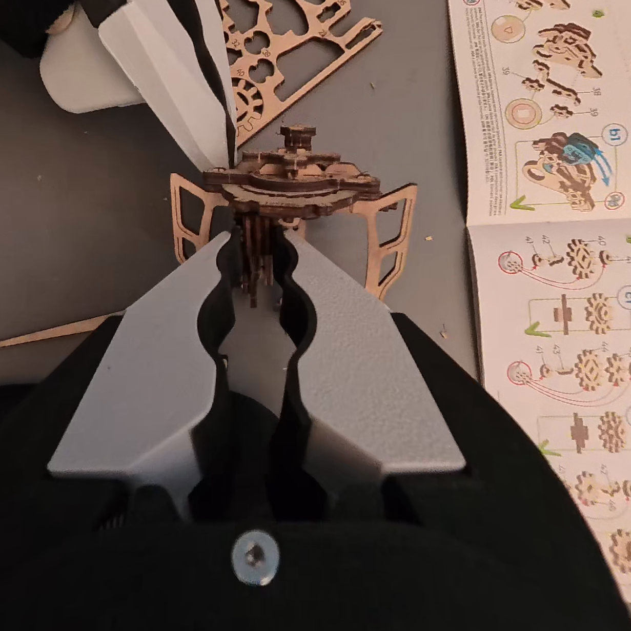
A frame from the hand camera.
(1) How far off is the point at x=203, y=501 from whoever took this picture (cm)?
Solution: 16.8 cm
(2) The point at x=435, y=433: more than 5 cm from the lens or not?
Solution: yes
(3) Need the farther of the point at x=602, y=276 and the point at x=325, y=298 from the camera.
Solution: the point at x=602, y=276
